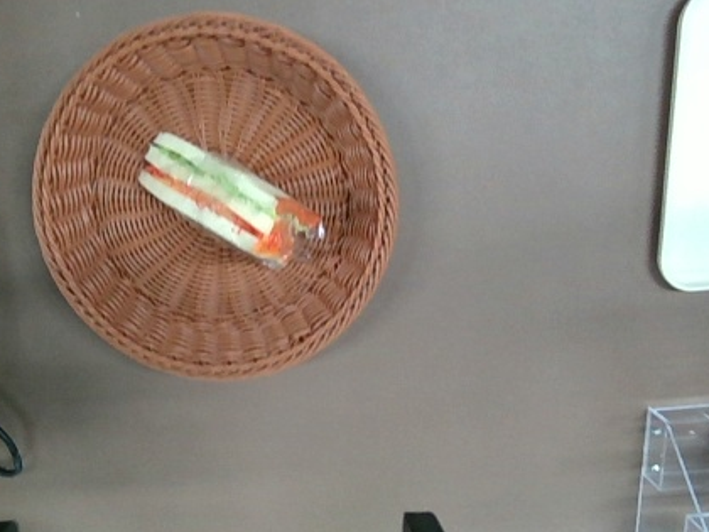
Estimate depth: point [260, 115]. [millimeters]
I'd say 551 mm.

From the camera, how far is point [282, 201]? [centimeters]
Roughly 47.4 cm.

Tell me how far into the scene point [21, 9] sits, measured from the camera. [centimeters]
Its depth is about 52.6 cm.

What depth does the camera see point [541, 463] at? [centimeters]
Depth: 66.8 cm.

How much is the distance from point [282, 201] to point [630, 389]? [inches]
16.1 in

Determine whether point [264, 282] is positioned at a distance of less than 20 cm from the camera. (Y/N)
N

